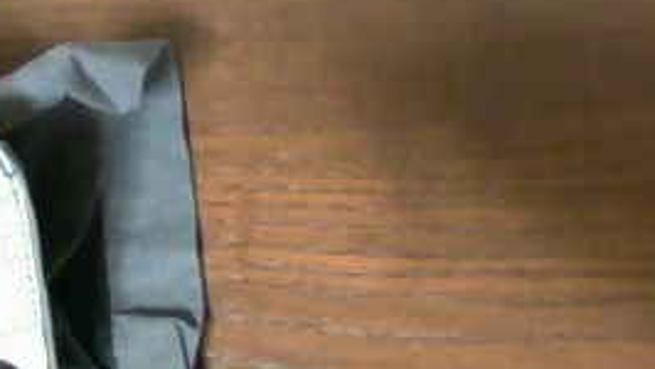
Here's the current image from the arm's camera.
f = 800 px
What is the distance between the camera and the spot at x=437, y=350, in cm? Just the number.
24.3
Tell me how far it is between the spot at x=316, y=57 and the spot at x=437, y=350. Measure in cm. Just the number.
10.1
What's the camera depth reading for the spot at x=153, y=230, in cm? Just the number.
25.7
In this photo, does the spot at x=456, y=185 lie less than 41 centimeters from the point the shot was taken from?
yes
How far would I have to move to get from the spot at x=153, y=230 to the spot at x=439, y=350 in a straight line, in cm? Just the number.
9.6
distance from camera to the spot at x=316, y=57, in cm? Just the number.
26.9
